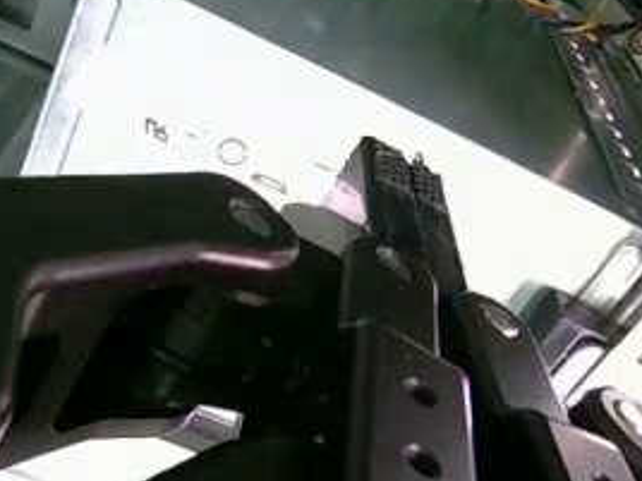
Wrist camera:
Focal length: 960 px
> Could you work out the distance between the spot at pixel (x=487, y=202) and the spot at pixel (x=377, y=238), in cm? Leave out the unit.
8.7
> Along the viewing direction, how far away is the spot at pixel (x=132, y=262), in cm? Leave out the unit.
10.1
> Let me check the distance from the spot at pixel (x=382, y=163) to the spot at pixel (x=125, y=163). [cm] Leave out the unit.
7.3
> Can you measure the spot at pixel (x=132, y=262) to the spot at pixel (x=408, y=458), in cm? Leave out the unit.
3.6
